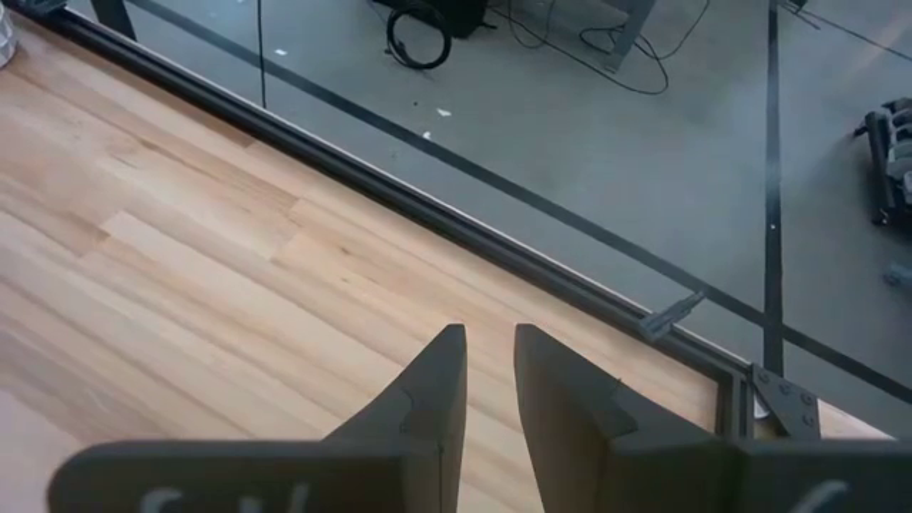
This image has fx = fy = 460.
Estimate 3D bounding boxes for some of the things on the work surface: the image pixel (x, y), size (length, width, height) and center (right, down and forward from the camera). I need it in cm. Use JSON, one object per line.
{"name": "black metal frame", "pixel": [731, 375], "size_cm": [77.3, 7.1, 2.1], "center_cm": [-8.4, -5.9, 43.7]}

